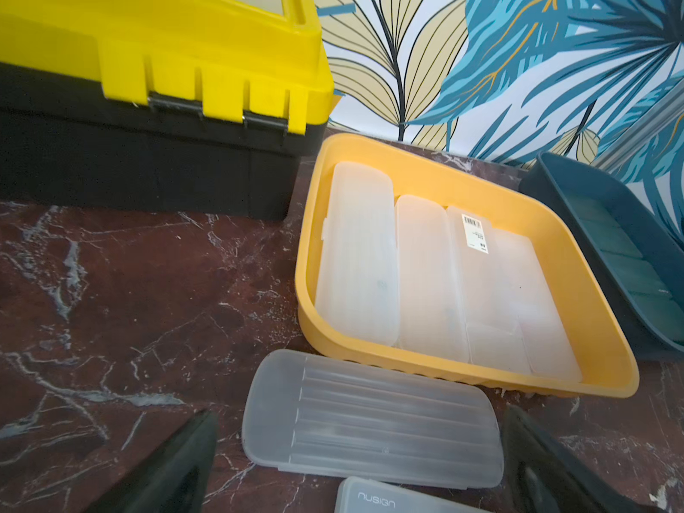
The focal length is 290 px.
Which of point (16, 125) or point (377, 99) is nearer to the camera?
point (16, 125)

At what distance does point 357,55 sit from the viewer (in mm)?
431

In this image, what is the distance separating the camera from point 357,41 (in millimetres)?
417

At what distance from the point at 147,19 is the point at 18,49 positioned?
0.065 meters

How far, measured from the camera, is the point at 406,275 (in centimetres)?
31.1

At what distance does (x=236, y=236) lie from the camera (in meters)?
0.306

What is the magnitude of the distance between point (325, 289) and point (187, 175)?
15.0 centimetres

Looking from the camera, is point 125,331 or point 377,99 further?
point 377,99

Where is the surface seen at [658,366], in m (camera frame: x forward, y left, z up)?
(0.394, -0.462, -0.151)

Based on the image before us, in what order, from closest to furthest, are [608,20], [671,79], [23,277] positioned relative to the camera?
1. [23,277]
2. [608,20]
3. [671,79]

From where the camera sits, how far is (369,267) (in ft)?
0.890

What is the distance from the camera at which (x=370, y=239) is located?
0.290 m

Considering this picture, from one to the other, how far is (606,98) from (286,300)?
728mm

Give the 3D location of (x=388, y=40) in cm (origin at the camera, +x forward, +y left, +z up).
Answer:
(42.1, -7.0, 29.8)

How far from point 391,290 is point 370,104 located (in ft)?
1.165

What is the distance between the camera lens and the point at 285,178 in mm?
273

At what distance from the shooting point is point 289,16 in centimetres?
20.4

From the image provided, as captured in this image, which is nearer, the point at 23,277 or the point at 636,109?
the point at 23,277

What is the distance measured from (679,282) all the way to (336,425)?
0.616 meters

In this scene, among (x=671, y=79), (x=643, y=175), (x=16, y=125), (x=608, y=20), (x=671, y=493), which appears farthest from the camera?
(x=643, y=175)

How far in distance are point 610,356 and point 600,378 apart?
2.6 cm

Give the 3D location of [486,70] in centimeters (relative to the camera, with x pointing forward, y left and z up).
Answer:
(47.5, -24.7, 29.5)

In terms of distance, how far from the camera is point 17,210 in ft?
0.844
